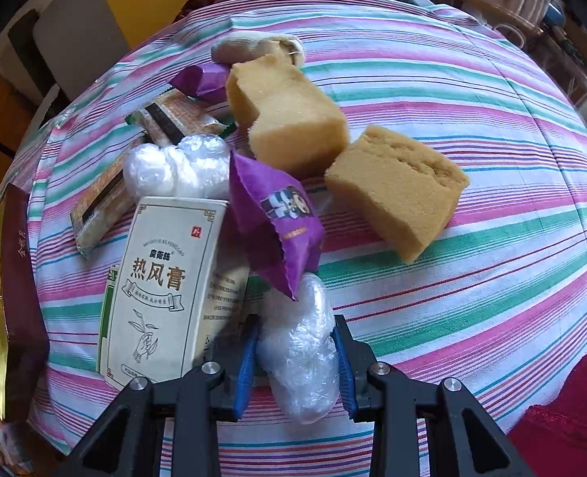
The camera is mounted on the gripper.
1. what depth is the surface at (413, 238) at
9.8 cm.
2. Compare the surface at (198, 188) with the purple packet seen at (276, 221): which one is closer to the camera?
The purple packet seen at (276, 221).
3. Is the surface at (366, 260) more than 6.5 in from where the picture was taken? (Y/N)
N.
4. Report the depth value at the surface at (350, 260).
13.3 cm.
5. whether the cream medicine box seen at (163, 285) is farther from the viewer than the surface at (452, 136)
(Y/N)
N.
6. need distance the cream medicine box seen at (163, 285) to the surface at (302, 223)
6.2 cm.
